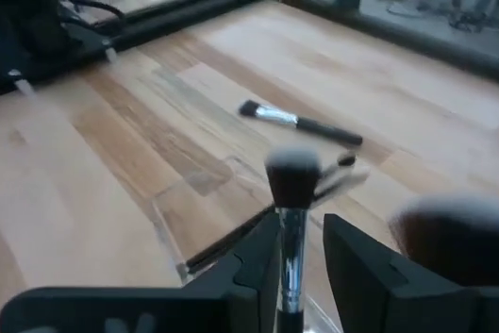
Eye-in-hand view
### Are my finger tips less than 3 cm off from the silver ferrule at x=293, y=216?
yes

